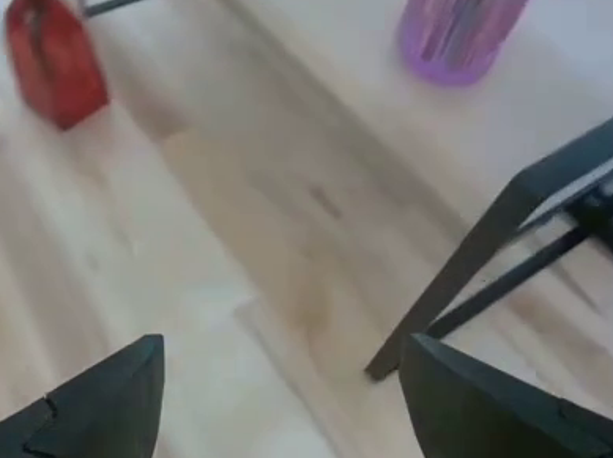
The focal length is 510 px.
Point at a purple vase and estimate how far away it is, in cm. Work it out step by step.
Position in the image: (462, 11)
Endpoints: (399, 32), (509, 32)
Span in the image = 509 - 399 = 110 px
Physical span: about 4.3 cm
Depth = focal length * physical span / span in the image = 510 * 4.3 / 110 = 19.9 cm
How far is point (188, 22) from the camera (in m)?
0.46
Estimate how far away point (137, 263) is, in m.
0.34
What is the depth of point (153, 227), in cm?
35.0
